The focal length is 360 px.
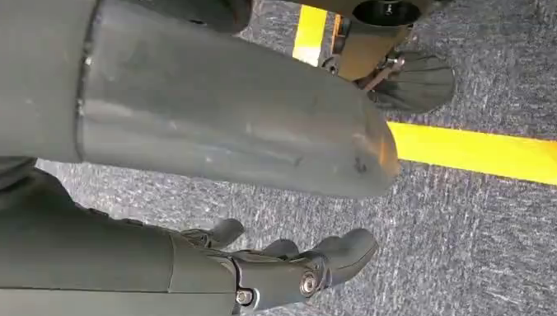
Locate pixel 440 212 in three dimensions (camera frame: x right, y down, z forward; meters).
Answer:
(0.263, 0.089, 0.572)

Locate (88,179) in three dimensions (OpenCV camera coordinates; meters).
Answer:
(-0.574, 0.065, 1.072)

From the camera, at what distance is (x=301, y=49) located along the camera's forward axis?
734 mm

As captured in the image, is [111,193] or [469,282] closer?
[469,282]

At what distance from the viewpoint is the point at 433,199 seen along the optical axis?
1.900 ft

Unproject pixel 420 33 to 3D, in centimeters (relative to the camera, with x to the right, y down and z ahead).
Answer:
(24.0, -21.0, 60.7)

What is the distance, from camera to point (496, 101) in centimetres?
54.2

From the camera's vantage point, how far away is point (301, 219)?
0.703 m

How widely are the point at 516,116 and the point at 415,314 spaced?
0.349 m

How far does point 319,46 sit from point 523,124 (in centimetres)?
38.0

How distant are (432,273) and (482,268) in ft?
0.243

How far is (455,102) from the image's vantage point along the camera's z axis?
57.3 centimetres

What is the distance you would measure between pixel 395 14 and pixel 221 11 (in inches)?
6.19

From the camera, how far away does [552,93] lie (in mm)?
508

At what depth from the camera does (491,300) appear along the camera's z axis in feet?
1.719

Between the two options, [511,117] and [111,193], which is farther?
[111,193]

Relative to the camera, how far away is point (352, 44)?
14.15 inches

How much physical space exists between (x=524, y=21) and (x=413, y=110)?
0.199 metres

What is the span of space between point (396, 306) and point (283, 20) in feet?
1.954

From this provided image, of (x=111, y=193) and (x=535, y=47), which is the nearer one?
(x=535, y=47)

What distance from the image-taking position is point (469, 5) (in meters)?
0.573
